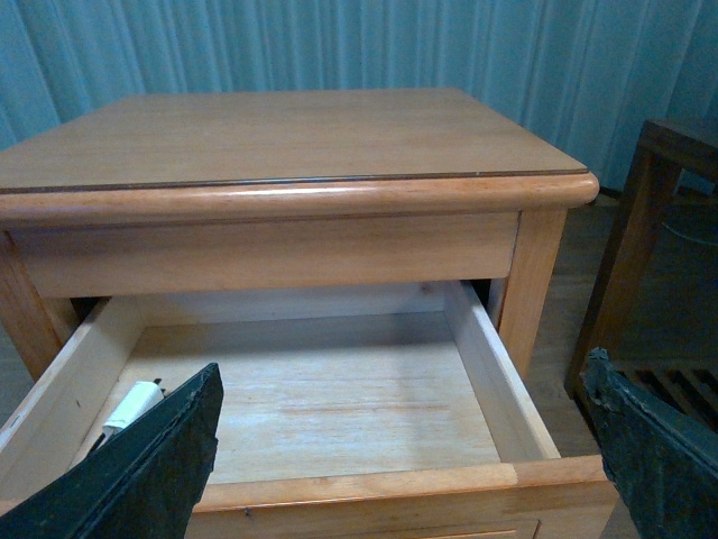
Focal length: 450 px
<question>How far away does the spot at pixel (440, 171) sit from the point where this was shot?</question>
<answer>Maybe 327 mm.</answer>
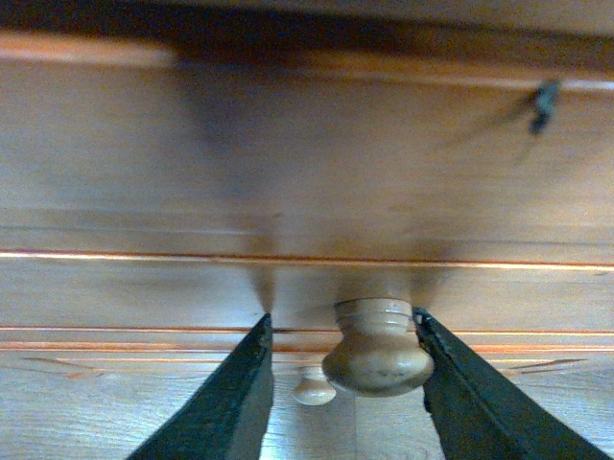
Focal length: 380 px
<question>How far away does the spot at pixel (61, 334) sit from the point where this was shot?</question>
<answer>Maybe 120 mm.</answer>
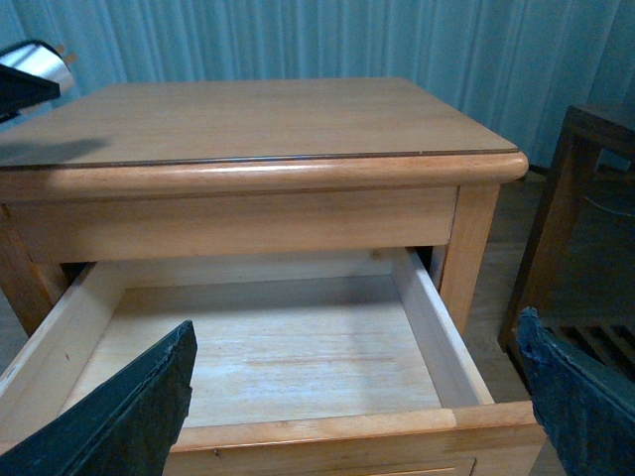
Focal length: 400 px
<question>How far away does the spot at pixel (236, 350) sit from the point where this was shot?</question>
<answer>Maybe 404 mm.</answer>
